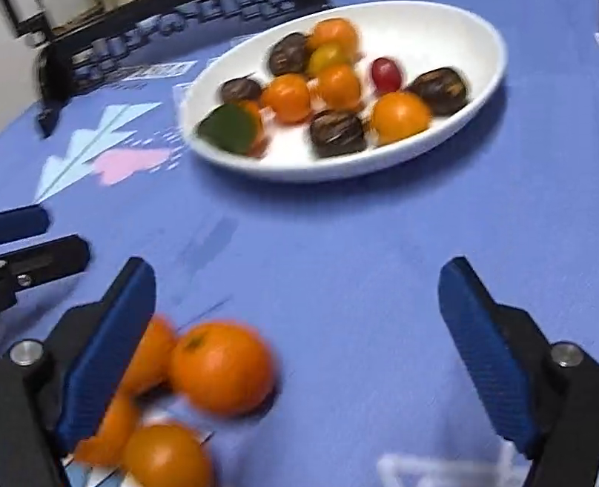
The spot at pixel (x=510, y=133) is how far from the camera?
The camera is 267 millimetres from the spot at pixel (x=510, y=133).

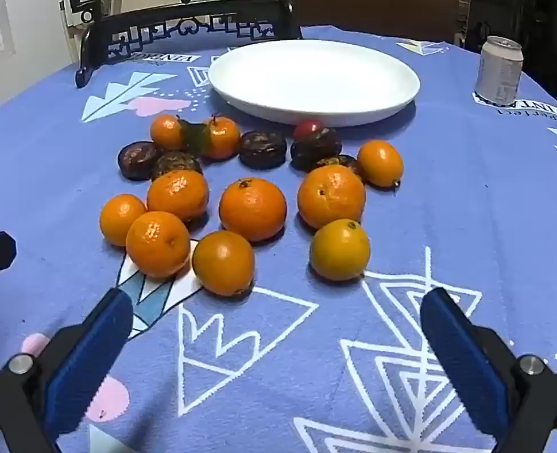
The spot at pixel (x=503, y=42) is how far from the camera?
The camera is 365 millimetres from the spot at pixel (x=503, y=42).

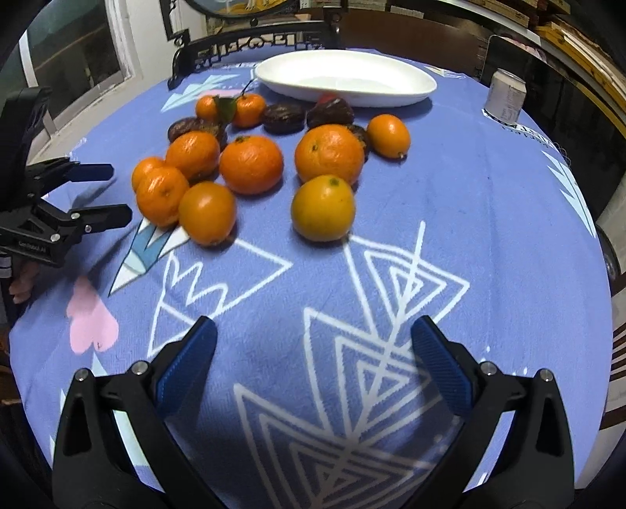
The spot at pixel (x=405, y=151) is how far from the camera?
The camera is 176 millimetres from the spot at pixel (x=405, y=151).

